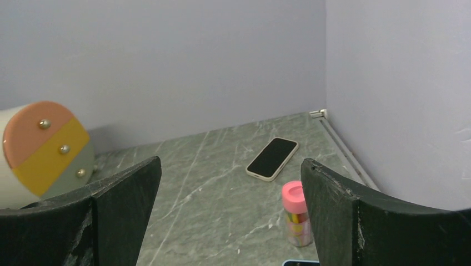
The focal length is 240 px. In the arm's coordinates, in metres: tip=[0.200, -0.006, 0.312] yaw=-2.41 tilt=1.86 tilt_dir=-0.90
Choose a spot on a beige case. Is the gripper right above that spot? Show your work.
Beige case: at (267, 179)
Where the gripper would land: below the picture
Error right in the picture ≈ 0.008 m
Error up in the picture ≈ 0.287 m
Picture right, in the arm's axes = (cos(yaw), sin(yaw)) = (cos(-2.41), sin(-2.41)) = (-0.744, -0.668)
Picture up, in the arm's axes = (-sin(yaw), cos(yaw)) = (0.668, -0.744)
Move = error right × picture right + error up × picture up = 0.008 × (-0.744, -0.668) + 0.287 × (0.668, -0.744) = (0.186, -0.219) m
Goal = tip + move = (0.200, -0.006) + (0.186, -0.219) = (0.386, -0.225) m
Length of the move = √(0.186² + (-0.219)²) = 0.287 m
Lined up (within 0.02 m)? 0.287 ≥ 0.02, so no
